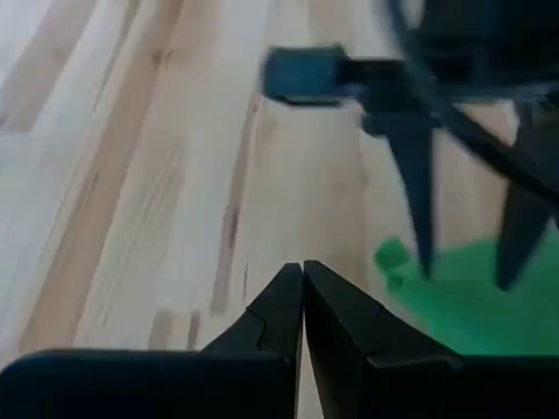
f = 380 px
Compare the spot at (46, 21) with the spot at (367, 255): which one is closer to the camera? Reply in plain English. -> When the spot at (46, 21) and the spot at (367, 255) are compared by distance to the camera, the closer is the spot at (367, 255).
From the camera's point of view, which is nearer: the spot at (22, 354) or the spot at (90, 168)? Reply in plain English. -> Looking at the spot at (22, 354) and the spot at (90, 168), the camera sits closer to the spot at (22, 354).
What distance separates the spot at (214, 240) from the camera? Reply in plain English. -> The camera's distance to the spot at (214, 240) comes out to 0.263 m.
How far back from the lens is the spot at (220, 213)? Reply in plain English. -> Looking through the camera, the spot at (220, 213) is about 0.274 m away.
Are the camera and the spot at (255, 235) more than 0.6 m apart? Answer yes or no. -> no
